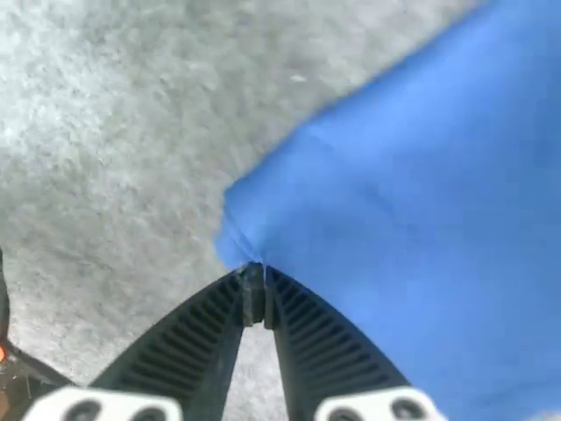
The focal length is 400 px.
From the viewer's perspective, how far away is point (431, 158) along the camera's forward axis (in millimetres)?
147

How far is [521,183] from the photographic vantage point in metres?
0.15

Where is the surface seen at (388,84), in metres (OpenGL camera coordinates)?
(0.039, 0.043, -0.141)

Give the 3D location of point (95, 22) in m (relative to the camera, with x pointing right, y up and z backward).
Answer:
(-0.063, 0.064, -0.137)

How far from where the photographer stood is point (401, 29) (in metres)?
0.13

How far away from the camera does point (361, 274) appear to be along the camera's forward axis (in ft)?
0.55

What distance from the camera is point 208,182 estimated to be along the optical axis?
169 mm

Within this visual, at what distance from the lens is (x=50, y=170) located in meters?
0.17

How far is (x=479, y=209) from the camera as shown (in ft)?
0.52

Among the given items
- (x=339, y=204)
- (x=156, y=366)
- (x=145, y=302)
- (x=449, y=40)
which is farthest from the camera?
(x=145, y=302)

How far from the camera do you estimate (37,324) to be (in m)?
0.22

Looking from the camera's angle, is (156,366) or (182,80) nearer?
(156,366)

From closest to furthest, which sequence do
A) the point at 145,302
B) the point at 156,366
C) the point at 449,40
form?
the point at 156,366 → the point at 449,40 → the point at 145,302

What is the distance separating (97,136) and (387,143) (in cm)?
11.4

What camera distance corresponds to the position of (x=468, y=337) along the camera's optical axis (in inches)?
7.42

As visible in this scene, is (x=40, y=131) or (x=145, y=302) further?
(x=145, y=302)

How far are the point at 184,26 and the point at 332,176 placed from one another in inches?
2.92

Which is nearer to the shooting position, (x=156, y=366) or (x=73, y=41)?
(x=156, y=366)

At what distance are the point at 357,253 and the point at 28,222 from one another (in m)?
0.15

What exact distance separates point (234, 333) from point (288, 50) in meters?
0.10

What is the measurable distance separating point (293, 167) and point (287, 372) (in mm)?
79

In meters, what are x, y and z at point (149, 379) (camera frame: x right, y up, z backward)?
(-0.026, -0.036, -0.082)

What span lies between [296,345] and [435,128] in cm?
9.5
